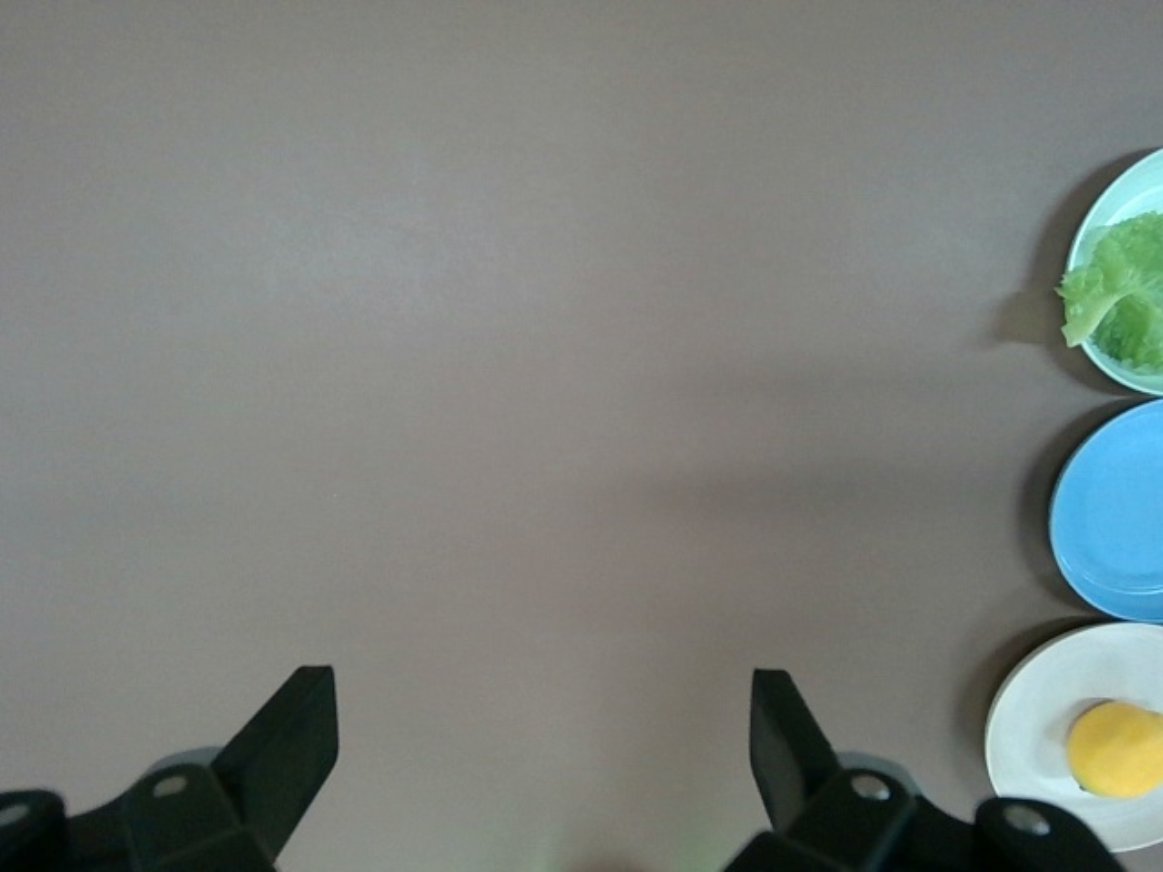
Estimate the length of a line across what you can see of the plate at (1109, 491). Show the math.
True size ~ 16.8 cm
Edge pixels: (1105, 424), (1105, 611)
Size in the image = 611 - 424 = 187 px
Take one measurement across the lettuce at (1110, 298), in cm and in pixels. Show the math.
True size ~ 10.3 cm
Edge pixels: (1110, 227), (1110, 356)
Size in the image = 356 - 227 = 129 px
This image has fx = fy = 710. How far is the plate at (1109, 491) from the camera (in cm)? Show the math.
Distance = focal length * true size / size in the image = 710 * 16.8 / 187 = 63.8 cm
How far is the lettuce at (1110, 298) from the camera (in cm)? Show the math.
Distance = focal length * true size / size in the image = 710 * 10.3 / 129 = 56.7 cm
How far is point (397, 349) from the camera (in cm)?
59.9
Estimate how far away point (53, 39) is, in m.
0.56
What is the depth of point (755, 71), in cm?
55.0
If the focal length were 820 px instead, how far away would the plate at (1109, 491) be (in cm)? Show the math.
Distance = focal length * true size / size in the image = 820 * 16.8 / 187 = 73.7 cm
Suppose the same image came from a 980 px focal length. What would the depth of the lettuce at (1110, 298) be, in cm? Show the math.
Distance = focal length * true size / size in the image = 980 * 10.3 / 129 = 78.2 cm
